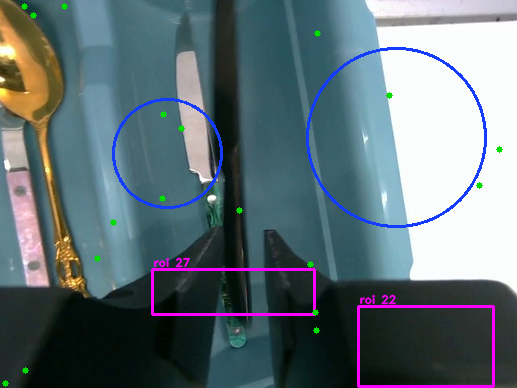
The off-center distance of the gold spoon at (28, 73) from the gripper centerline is 12.0cm left.
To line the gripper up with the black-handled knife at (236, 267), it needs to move 0.8cm left.
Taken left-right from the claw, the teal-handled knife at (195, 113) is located 3.6cm left.
